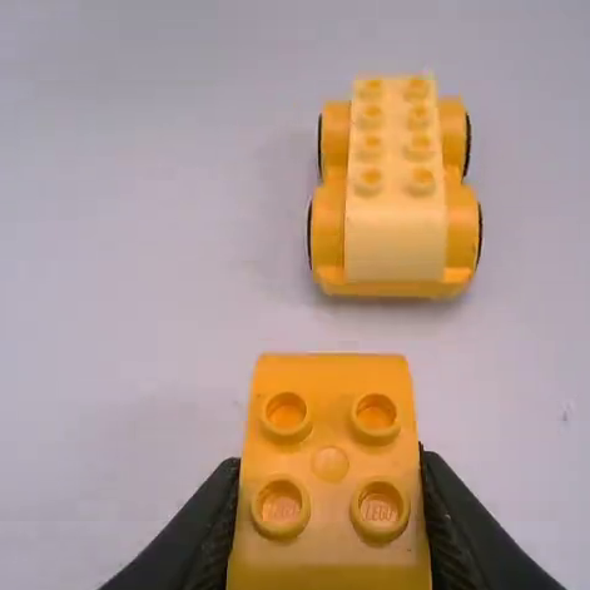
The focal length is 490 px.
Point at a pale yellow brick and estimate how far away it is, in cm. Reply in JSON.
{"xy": [395, 251], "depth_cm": 15.4}
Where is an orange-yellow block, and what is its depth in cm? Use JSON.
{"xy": [331, 414], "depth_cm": 9.1}
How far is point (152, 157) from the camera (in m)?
0.227
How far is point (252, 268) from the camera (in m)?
0.190
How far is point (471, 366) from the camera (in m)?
0.163
